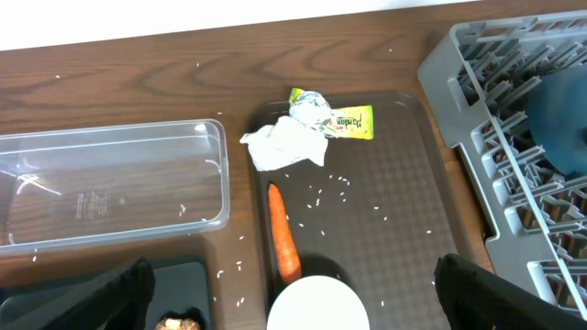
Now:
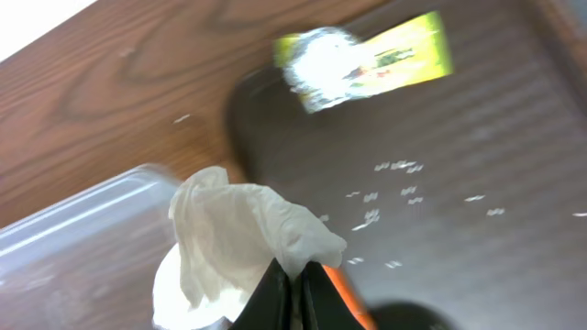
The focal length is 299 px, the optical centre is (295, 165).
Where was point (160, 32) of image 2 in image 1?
[223, 62]
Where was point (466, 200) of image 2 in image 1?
[368, 207]
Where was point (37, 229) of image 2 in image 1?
[125, 135]
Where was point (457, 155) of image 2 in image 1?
[369, 182]
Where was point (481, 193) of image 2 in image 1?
[380, 207]
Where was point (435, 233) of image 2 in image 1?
[347, 220]
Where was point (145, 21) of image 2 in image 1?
[215, 53]
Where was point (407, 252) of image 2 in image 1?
[329, 226]
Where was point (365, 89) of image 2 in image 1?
[330, 132]
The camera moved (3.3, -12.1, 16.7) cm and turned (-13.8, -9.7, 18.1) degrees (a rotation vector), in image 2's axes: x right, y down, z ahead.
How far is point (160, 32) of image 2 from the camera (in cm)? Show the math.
Same point in image 1: (223, 62)
Lens distortion: small
Corrected for the turn = (223, 62) rotated by (13.8, 9.7, -18.1) degrees = (227, 2)
Disparity in x = 227 - 160 = 67 px
Pixels from centre = 227 - 295 = -68 px
Depth = (focal length × move right - pixels from centre × move ahead) / disparity = (299 × 3.3 - (-68) × 16.7) / 67 = (986.7 - (-1135.6)) / 67 = 2122.3 / 67 = 31.7 cm
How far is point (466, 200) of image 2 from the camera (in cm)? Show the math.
Same point in image 1: (368, 207)
Lens distortion: small
Corrected for the turn = (368, 207) rotated by (13.8, 9.7, -18.1) degrees = (423, 101)
Disparity in y = 101 - 200 = -99 px
Pixels from centre = 101 - 165 = -64 px
Depth = (focal length × move down - pixels from centre × move ahead) / disparity = (299 × (-12.1) - (-64) × 16.7) / (-99) = (-3617.9 - (-1068.8)) / (-99) = -2549.1 / (-99) = 25.7 cm
